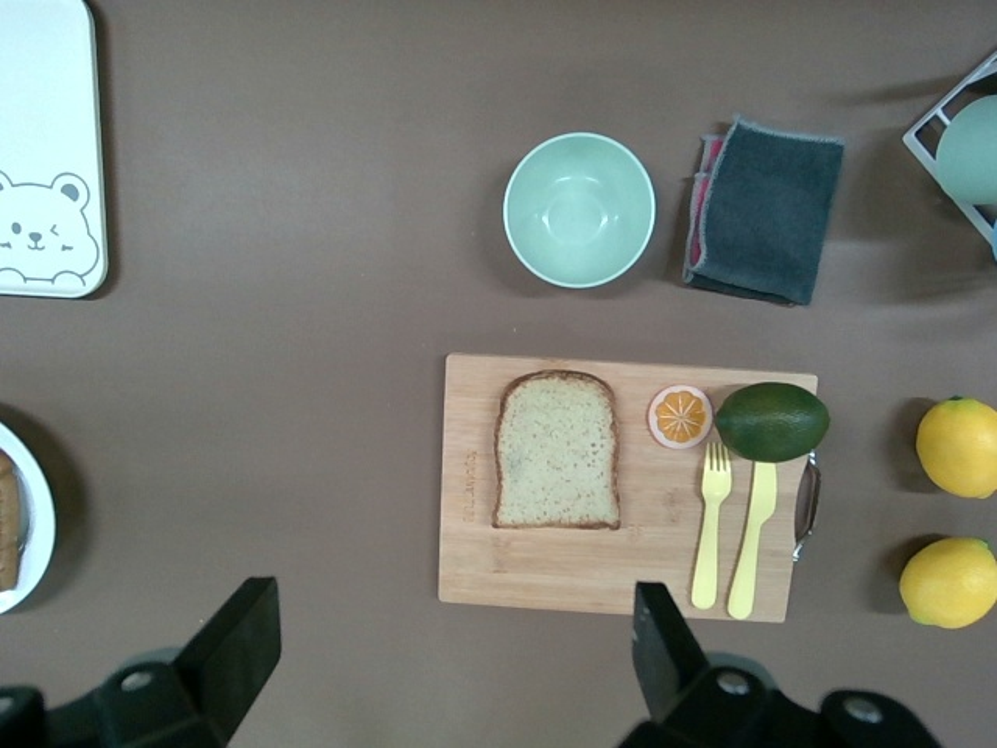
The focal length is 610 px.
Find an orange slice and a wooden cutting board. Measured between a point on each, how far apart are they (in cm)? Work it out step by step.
Orange slice: at (679, 413), depth ≈ 53.1 cm
Wooden cutting board: at (541, 568), depth ≈ 56.5 cm
Difference across the image ≈ 19.0 cm
Depth difference = 56.5 − 53.1 = 3.4 cm
Distance = √(difference across the image² + depth difference²) = √(19.0² + 3.4²) = 19.3 cm
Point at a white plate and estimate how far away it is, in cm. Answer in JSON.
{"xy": [36, 533], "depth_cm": 56.8}
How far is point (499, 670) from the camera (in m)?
0.594
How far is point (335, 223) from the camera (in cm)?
53.8
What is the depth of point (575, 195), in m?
0.510
